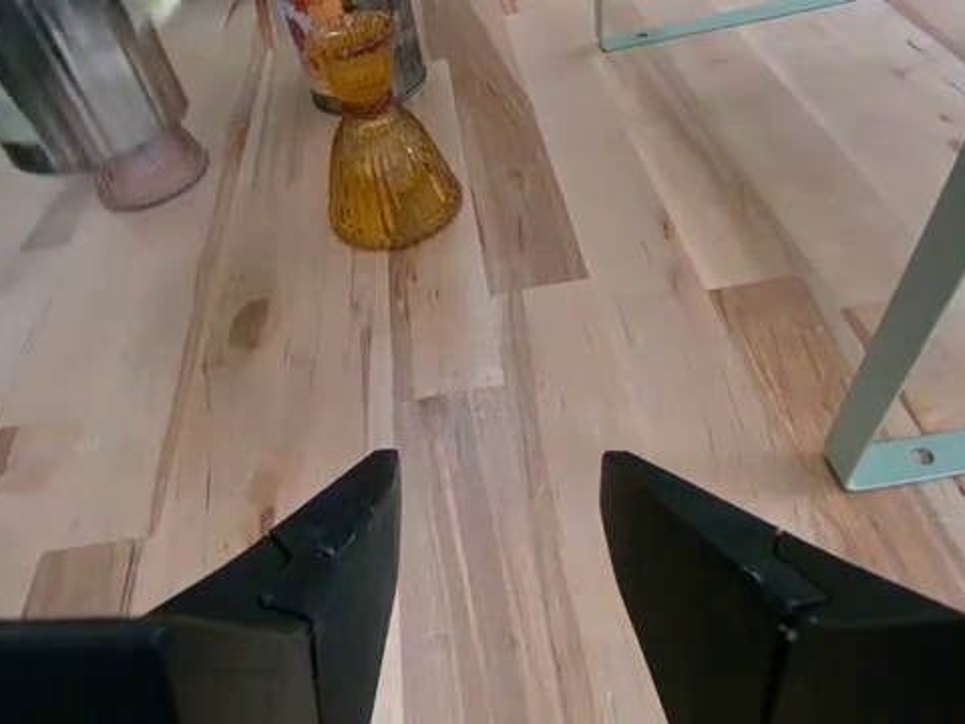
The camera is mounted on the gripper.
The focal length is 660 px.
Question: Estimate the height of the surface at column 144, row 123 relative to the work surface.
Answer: ~0.073 meters

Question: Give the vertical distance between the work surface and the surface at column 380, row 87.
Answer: ~0.067 meters

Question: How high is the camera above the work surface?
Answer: ~0.202 meters

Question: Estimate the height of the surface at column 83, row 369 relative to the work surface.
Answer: ~0.000 meters

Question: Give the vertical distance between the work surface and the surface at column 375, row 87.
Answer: ~0.068 meters

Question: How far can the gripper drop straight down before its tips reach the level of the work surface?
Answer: ~0.105 meters

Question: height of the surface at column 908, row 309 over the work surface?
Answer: ~0.073 meters

